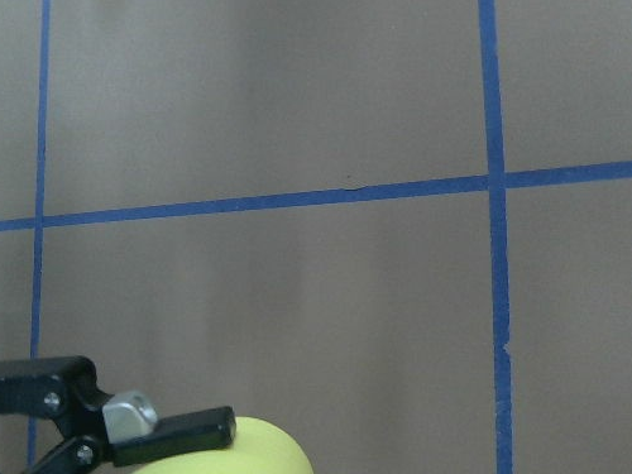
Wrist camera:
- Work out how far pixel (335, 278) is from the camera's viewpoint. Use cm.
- about 41.0 cm
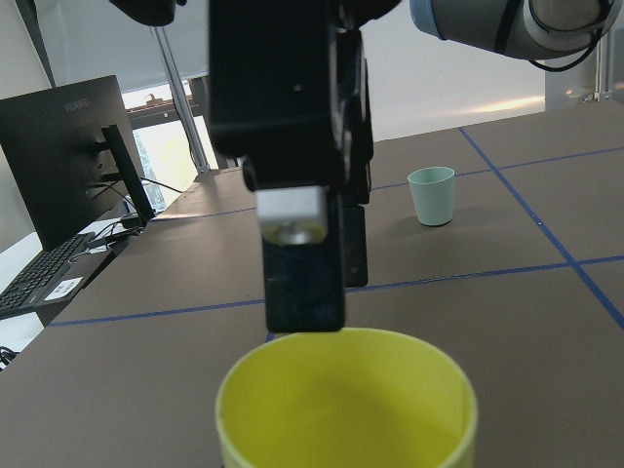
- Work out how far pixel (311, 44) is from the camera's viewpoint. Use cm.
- about 10.4 cm
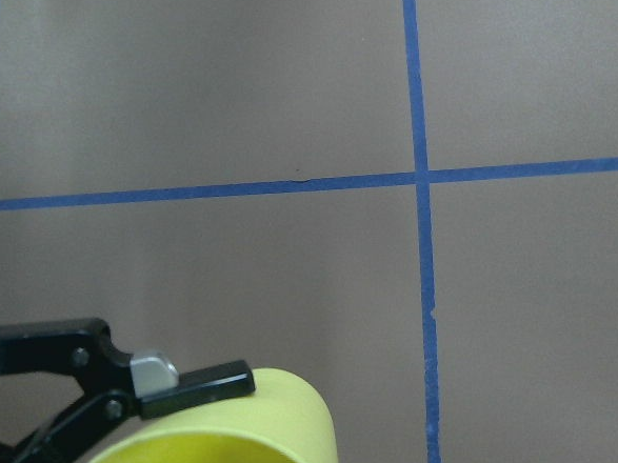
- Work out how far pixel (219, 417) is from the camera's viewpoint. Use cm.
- about 15.1 cm
